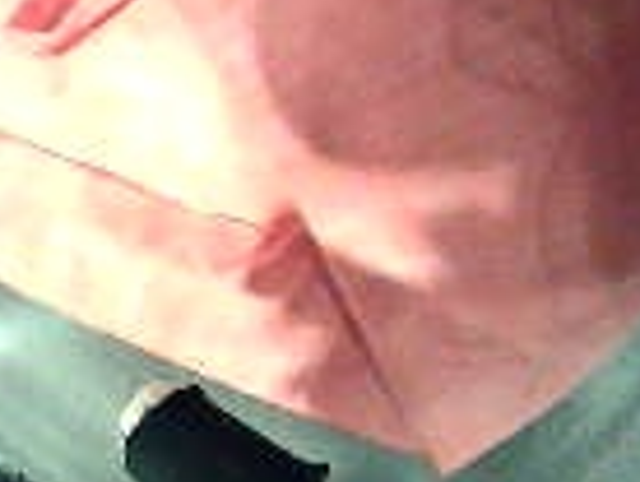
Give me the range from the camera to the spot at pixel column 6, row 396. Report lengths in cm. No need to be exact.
~16 centimeters
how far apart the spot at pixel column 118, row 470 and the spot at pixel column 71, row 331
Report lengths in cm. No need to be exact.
~10 centimeters
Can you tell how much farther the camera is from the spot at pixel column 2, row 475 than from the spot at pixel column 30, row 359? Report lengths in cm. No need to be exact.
~15 centimeters
